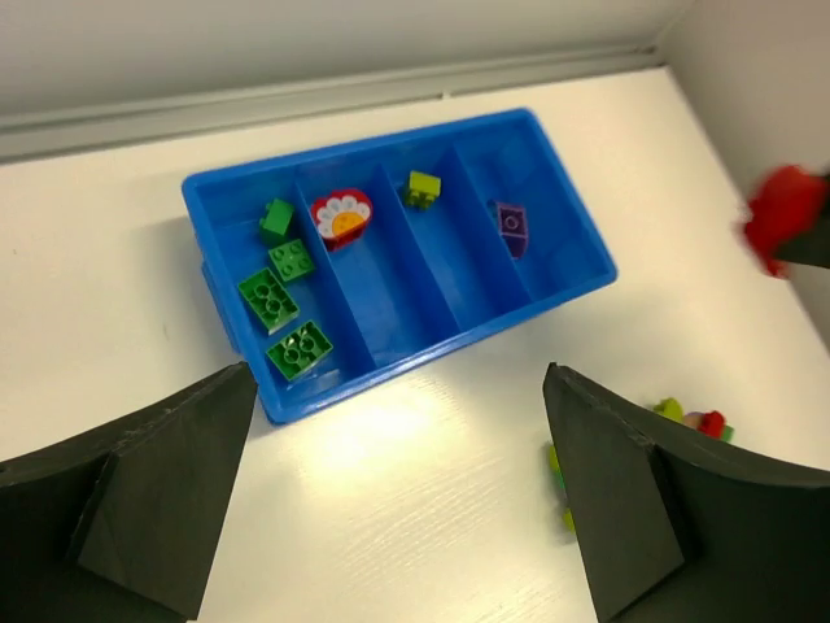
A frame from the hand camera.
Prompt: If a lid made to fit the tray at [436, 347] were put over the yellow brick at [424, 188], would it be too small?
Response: no

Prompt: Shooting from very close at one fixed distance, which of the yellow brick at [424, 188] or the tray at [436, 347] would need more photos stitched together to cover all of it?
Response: the tray

